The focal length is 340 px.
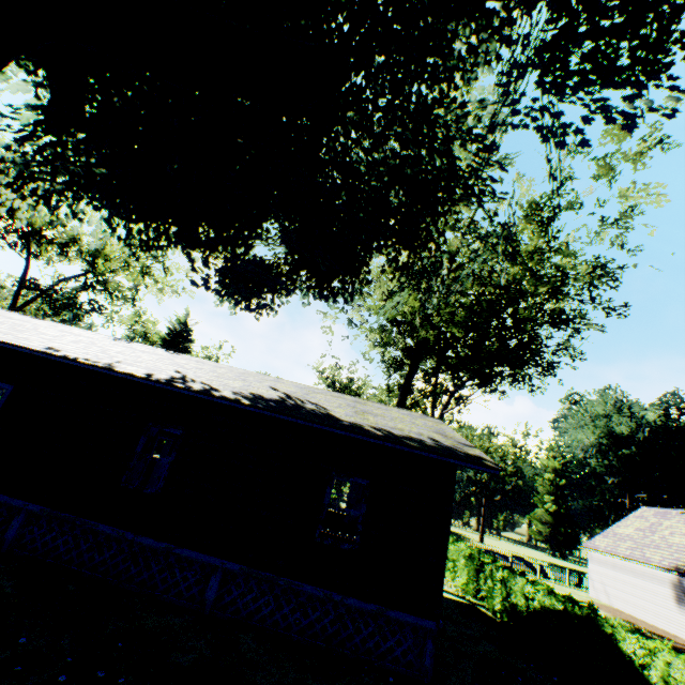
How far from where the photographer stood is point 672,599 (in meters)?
21.1

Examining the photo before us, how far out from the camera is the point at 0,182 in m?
11.0

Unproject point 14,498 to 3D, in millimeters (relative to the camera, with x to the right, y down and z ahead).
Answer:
(-7999, 3797, 8352)

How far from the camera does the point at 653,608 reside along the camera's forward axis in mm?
22141

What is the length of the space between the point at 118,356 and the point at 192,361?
3.43 m

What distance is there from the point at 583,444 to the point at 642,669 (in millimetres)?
70890

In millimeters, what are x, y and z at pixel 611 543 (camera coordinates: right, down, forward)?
(21441, 15985, 27281)

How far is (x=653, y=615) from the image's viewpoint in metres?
22.0

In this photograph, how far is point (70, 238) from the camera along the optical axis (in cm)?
2666

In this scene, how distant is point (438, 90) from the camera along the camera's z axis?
10812 mm

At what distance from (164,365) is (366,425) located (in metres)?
6.64

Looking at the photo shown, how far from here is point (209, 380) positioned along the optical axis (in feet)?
32.6

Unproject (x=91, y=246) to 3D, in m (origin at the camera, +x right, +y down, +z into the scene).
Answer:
(-10.28, -3.92, 14.02)

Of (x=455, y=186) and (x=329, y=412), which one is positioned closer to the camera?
(x=329, y=412)

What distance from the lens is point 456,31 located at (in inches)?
381

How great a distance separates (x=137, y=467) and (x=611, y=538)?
3509 cm

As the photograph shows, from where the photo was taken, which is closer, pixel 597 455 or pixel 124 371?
pixel 124 371

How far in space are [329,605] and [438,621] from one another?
96.2 inches

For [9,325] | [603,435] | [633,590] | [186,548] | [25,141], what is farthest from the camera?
[603,435]

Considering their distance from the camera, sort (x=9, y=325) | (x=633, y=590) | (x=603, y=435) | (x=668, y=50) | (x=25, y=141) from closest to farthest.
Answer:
(x=668, y=50)
(x=25, y=141)
(x=9, y=325)
(x=633, y=590)
(x=603, y=435)

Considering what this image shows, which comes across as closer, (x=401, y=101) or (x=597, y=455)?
(x=401, y=101)

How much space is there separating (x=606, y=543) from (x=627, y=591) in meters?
3.89

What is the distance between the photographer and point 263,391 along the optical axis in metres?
10.4
